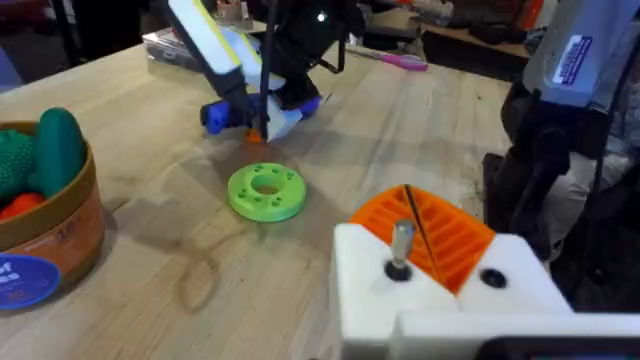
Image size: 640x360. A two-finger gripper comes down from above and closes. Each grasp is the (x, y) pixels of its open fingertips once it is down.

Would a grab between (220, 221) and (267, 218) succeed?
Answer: No

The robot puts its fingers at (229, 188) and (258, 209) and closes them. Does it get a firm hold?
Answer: No

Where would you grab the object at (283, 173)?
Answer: [[251, 232], [266, 191]]

